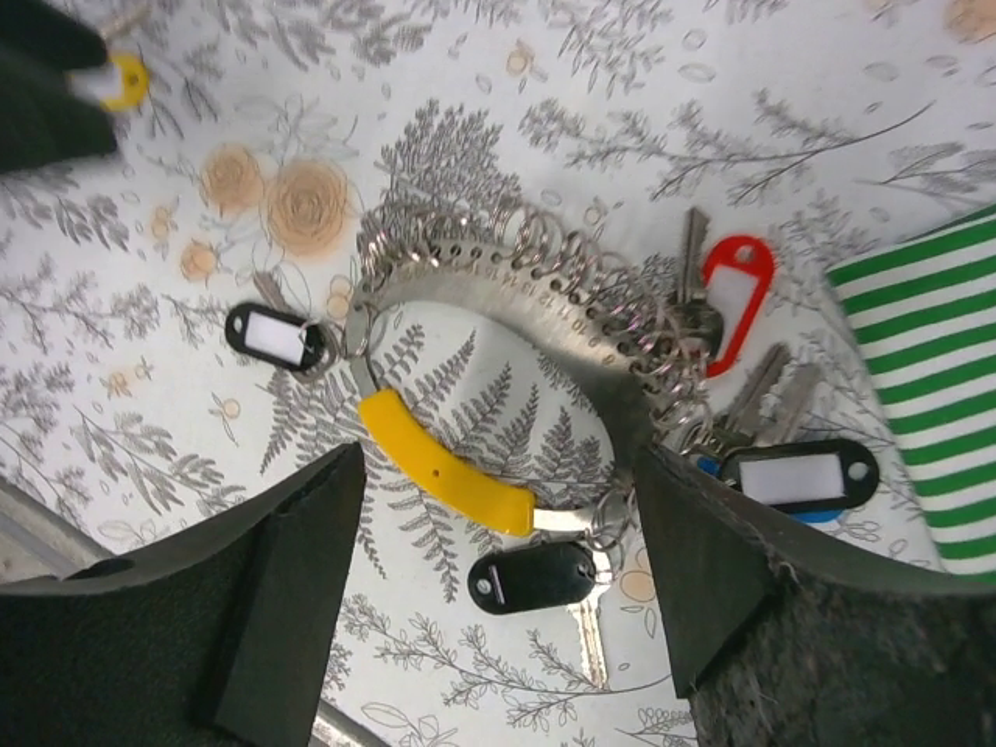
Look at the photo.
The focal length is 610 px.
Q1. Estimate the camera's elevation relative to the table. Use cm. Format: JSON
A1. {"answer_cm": 21.6}

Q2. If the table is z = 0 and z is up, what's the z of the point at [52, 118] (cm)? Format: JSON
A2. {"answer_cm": 12.2}

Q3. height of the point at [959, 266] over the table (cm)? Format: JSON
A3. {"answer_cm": 1.8}

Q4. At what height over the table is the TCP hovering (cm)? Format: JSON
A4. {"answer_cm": 7.3}

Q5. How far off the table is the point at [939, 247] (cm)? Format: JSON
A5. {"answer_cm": 1.8}

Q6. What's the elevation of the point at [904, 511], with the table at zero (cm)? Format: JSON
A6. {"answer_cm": 0.0}

